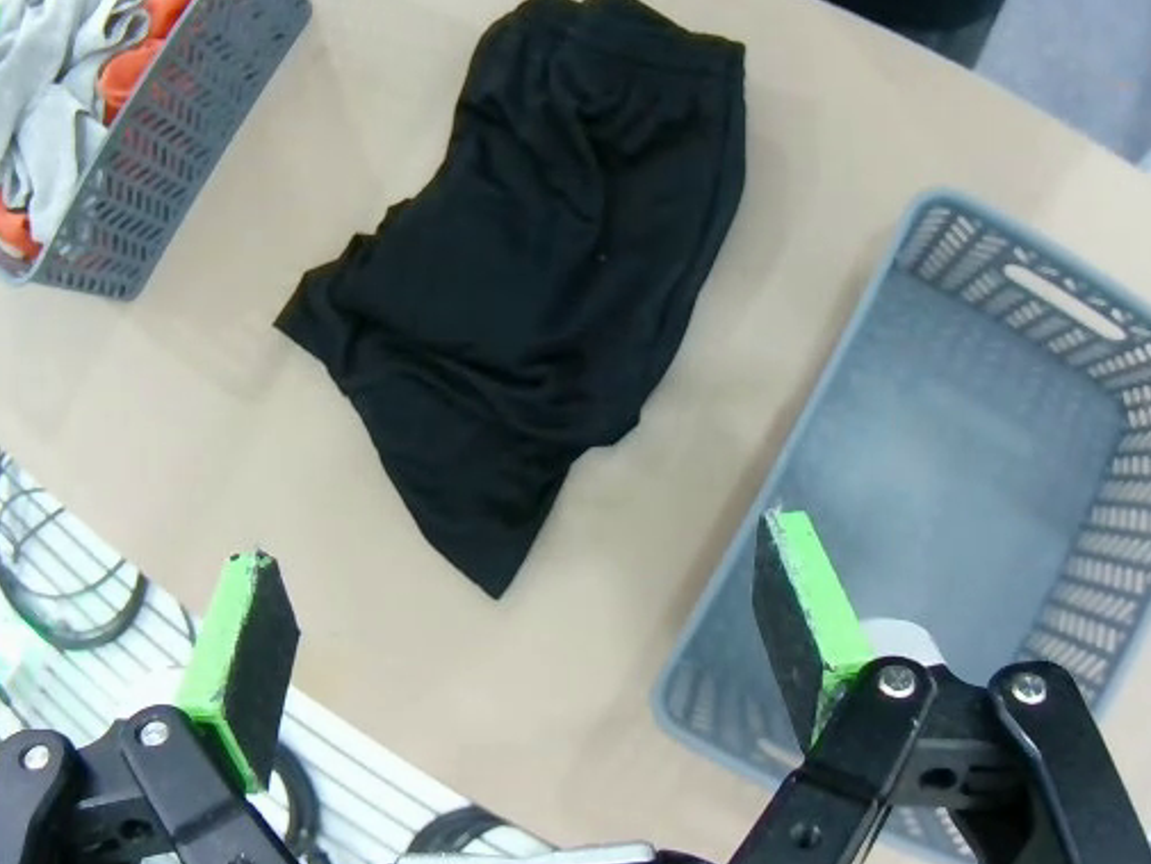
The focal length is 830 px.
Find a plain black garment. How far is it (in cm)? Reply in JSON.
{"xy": [500, 331], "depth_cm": 49.1}
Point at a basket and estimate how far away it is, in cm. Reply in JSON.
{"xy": [231, 39], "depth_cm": 52.1}
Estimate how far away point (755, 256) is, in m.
0.52
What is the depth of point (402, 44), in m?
0.58
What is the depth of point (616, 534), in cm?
50.9
